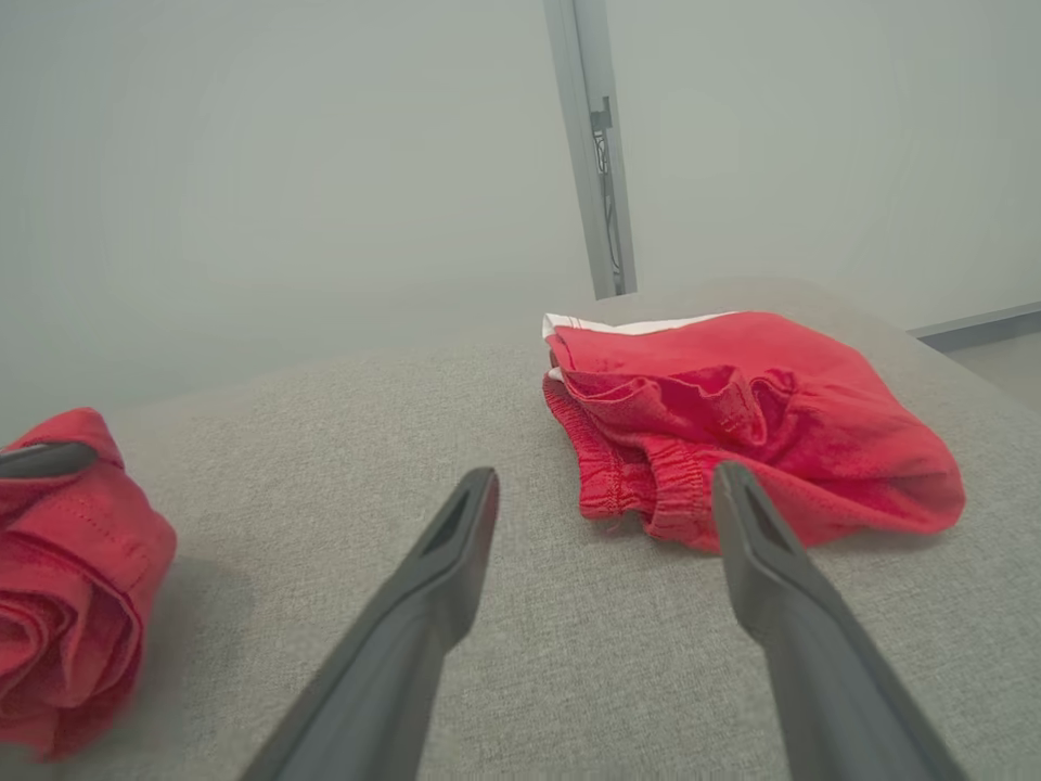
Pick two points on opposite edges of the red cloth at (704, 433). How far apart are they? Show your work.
Real size ≈ 14.5 cm
Endpoints: (573, 443), (916, 418)
Size in the image = √((916 - 573)² + (443 - 418)²) = 344 px
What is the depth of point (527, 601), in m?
0.22
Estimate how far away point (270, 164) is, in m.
0.64
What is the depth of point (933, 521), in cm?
21.4
